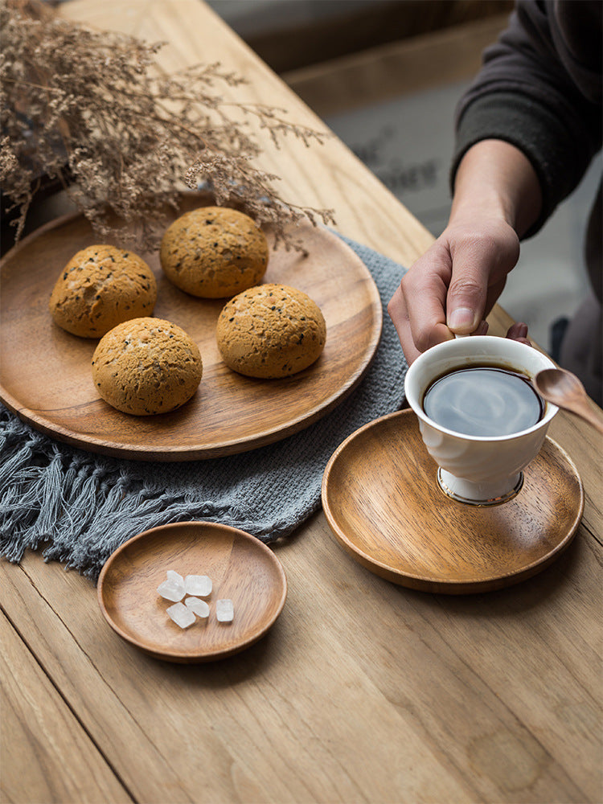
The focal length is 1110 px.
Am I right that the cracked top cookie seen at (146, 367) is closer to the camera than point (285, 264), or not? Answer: yes
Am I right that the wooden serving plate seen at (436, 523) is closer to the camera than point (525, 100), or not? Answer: yes
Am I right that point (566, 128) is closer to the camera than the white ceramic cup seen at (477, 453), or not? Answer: no
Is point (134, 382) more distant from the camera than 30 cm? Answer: yes
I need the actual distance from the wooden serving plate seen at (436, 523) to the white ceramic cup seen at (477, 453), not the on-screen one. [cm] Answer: Approximately 6.8 cm.
